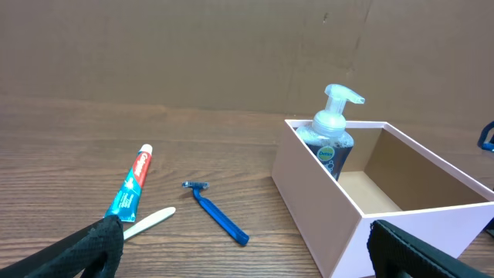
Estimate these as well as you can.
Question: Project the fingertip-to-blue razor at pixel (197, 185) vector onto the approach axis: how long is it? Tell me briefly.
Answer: Still 217 mm.

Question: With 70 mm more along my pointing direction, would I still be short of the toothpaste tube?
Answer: yes

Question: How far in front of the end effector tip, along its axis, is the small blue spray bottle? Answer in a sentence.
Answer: The small blue spray bottle is 224 mm ahead.

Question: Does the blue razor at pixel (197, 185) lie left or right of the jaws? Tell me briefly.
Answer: Should be left.

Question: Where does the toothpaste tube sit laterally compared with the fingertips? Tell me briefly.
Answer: Roughly 148 mm to the left.

